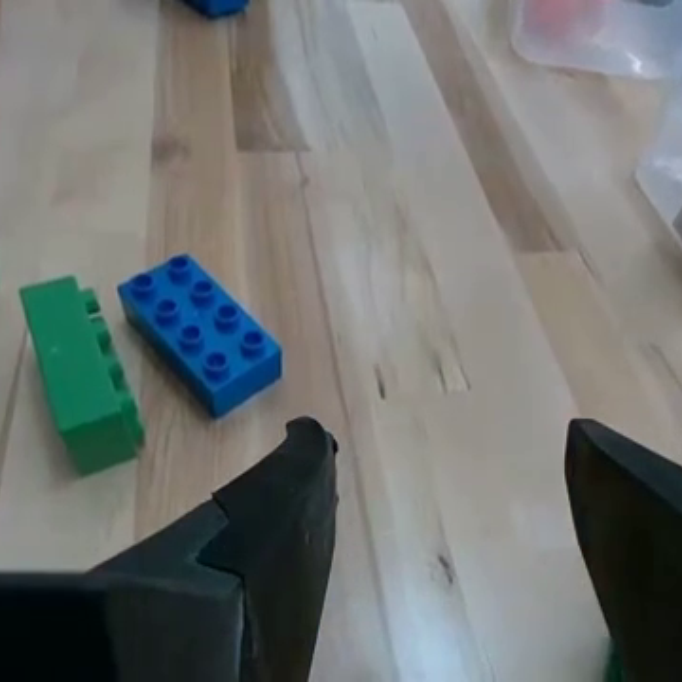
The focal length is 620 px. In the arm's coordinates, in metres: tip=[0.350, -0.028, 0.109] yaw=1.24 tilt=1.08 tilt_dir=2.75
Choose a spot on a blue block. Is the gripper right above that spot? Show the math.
Blue block: pixel (199, 332)
Spot straight below the gripper: (378, 636)
Gap right in the image ≈ -0.072 m
Gap up in the image ≈ 0.097 m
Image right, in the arm's axes = (cos(yaw), sin(yaw)) = (cos(1.24), sin(1.24)) = (0.325, 0.946)
Image up, in the arm's axes = (-sin(yaw), cos(yaw)) = (-0.946, 0.325)
Move = gap right * image right + gap up * image up = -0.072 * (0.325, 0.946) + 0.097 * (-0.946, 0.325) = (-0.115, -0.037) m
New position = tip + move = (0.350, -0.028) + (-0.115, -0.037) = (0.235, -0.065) m
Length of the move = sqrt((-0.115)^2 + (-0.037)^2) = 0.121 m
Lined up (within 0.02 m)? 0.121 >= 0.02, so no
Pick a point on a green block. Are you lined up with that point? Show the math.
Green block: pixel (80, 372)
Spot straight below the gripper: (378, 636)
Gap right in the image ≈ -0.105 m
Gap up in the image ≈ 0.068 m
Image right, in the arm's axes = (cos(yaw), sin(yaw)) = (cos(1.24), sin(1.24)) = (0.325, 0.946)
Image up, in the arm's axes = (-sin(yaw), cos(yaw)) = (-0.946, 0.325)
Move = gap right * image right + gap up * image up = -0.105 * (0.325, 0.946) + 0.068 * (-0.946, 0.325) = (-0.098, -0.077) m
New position = tip + move = (0.350, -0.028) + (-0.098, -0.077) = (0.252, -0.105) m
Length of the move = sqrt((-0.098)^2 + (-0.077)^2) = 0.125 m
Lined up (within 0.02 m)? 0.125 >= 0.02, so no
